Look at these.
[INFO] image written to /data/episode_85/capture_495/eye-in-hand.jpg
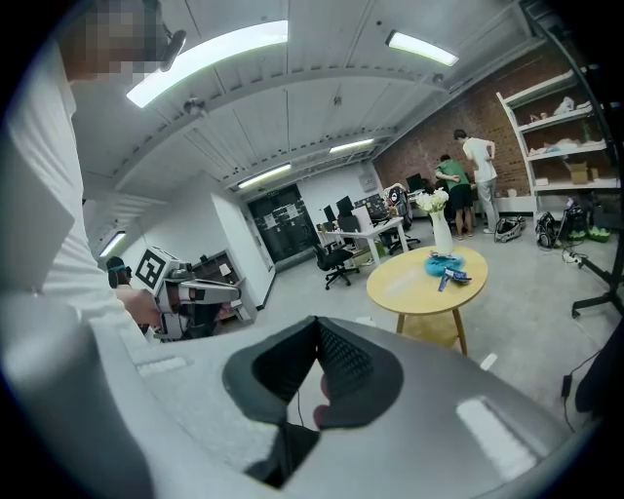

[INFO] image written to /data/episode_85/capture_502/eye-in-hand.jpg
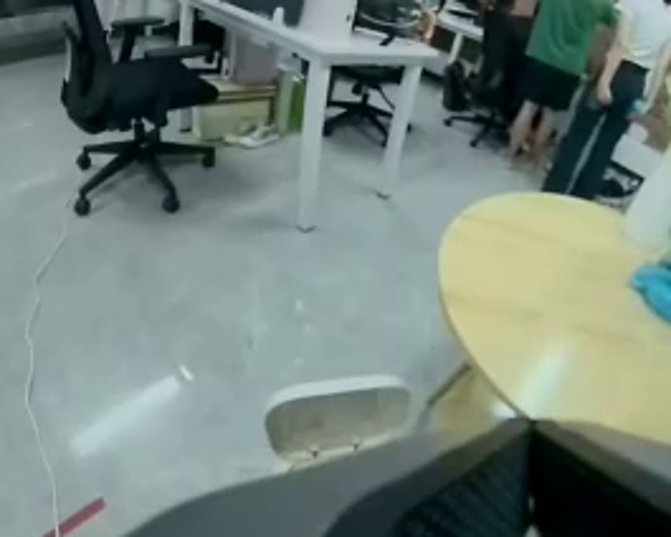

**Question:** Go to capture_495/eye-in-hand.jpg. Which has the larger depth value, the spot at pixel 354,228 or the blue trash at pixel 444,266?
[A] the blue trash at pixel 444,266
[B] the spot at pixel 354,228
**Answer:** B

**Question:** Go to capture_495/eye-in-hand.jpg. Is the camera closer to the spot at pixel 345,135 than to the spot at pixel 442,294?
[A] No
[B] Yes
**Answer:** A

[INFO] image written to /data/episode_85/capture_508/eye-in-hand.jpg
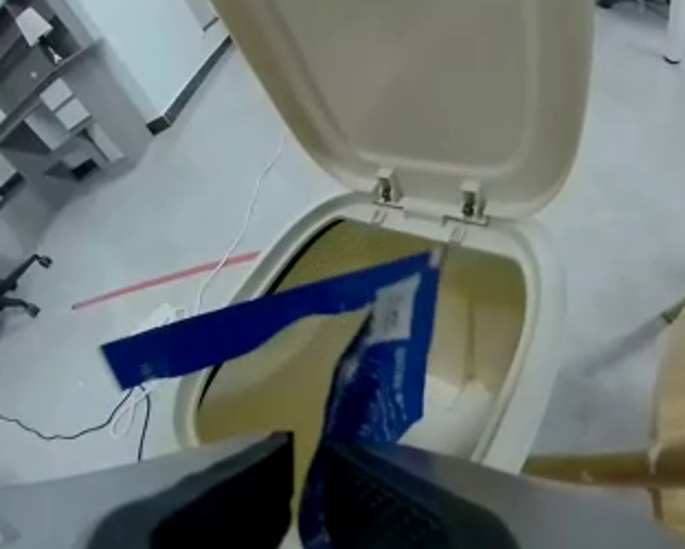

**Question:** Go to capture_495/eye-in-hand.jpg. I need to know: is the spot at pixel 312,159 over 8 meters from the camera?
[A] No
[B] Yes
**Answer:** A

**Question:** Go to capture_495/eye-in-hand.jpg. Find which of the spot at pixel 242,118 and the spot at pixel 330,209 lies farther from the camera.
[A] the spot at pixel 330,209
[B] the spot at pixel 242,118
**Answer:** A

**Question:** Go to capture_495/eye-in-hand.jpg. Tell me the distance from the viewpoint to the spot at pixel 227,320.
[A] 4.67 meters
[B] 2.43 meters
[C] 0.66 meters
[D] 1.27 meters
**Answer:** B

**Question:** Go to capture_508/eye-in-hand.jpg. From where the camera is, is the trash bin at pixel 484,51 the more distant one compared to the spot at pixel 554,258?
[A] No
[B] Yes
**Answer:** A

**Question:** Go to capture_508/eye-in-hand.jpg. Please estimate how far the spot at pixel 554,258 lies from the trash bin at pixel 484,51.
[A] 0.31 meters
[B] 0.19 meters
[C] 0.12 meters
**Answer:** C

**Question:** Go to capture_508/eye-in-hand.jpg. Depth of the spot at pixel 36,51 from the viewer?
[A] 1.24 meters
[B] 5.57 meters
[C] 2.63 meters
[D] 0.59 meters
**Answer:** A

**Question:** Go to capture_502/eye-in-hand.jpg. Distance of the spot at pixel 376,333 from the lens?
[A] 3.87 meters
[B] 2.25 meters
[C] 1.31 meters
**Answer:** C

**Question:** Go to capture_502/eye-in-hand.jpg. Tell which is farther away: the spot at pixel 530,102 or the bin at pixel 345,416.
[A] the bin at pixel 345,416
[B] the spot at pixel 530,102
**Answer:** B

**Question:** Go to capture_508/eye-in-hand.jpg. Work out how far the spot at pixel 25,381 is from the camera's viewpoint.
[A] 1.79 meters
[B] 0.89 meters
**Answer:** B

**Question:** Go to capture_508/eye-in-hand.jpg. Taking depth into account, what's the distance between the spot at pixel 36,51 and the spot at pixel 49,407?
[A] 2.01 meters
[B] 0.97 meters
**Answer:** A

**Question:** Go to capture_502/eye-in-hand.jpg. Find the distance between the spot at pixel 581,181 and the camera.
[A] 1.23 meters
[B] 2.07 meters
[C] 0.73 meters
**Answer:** B

